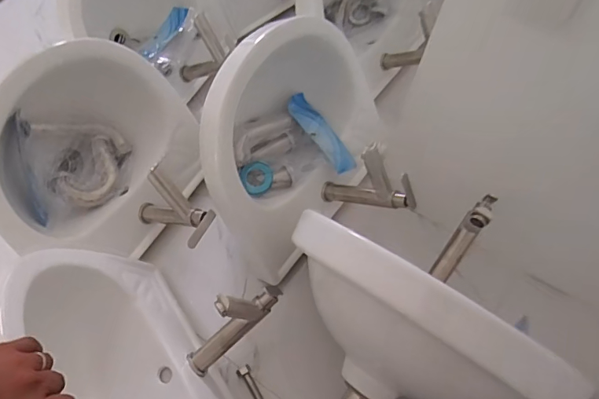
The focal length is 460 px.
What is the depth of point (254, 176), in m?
0.796
